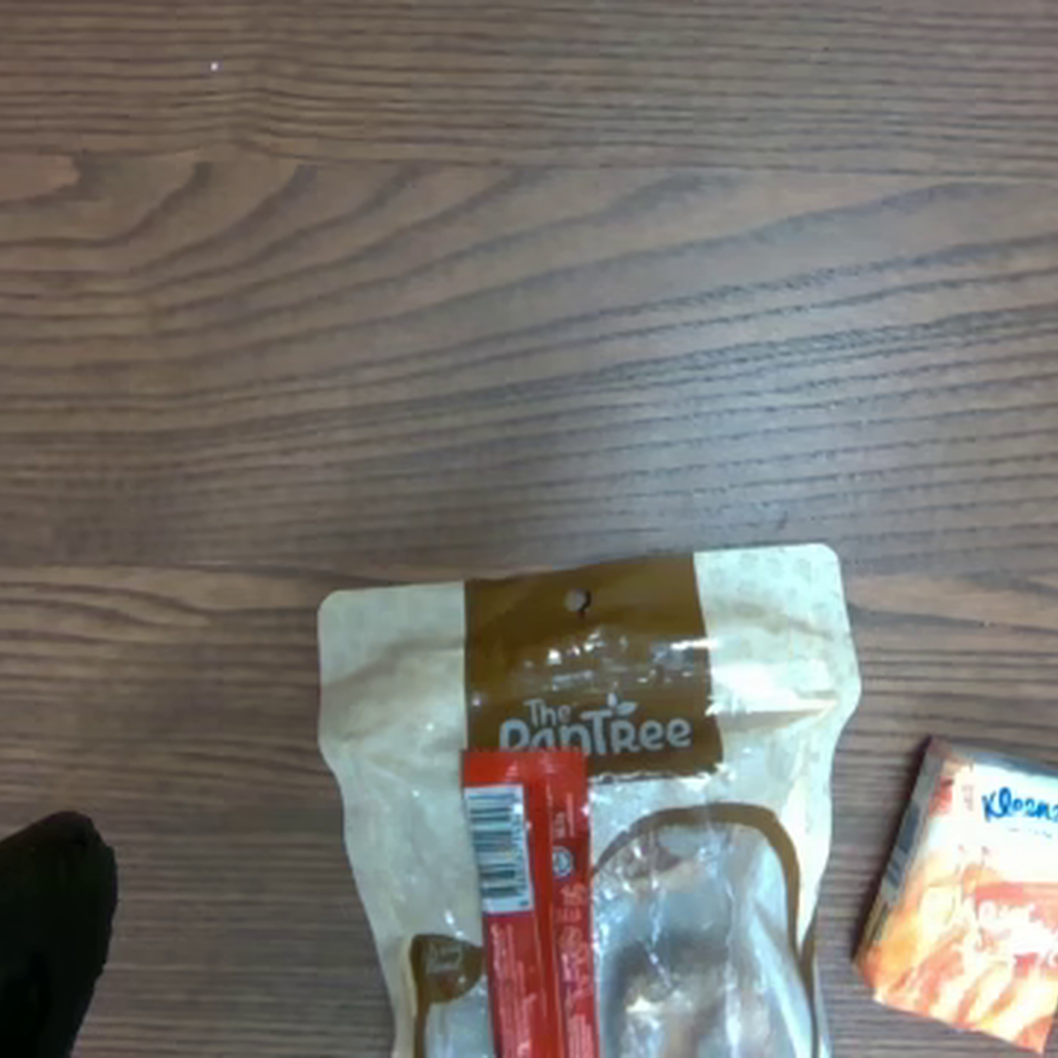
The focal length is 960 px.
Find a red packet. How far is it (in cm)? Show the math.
Location: (524, 789)
Endpoints: (483, 906), (588, 901)
Size in the image = sqrt((588 - 483)**2 + (906 - 901)**2) = 105 px
Real size ~ 2.8 cm
Depth = focal length * real size / size in the image = 960 * 2.8 / 105 = 25.6 cm
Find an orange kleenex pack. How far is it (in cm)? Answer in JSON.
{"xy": [1006, 827], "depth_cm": 26.4}
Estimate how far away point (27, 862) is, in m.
0.08
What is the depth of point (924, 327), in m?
0.29
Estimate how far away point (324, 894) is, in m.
0.29
